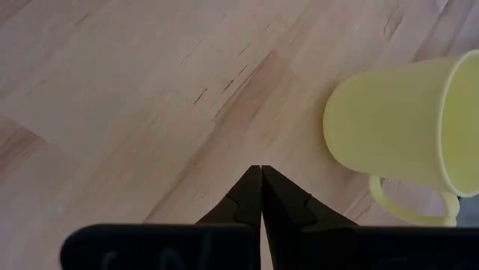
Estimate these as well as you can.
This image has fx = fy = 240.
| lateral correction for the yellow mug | right |
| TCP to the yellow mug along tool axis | 4.3 cm |
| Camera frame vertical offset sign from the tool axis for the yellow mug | up |
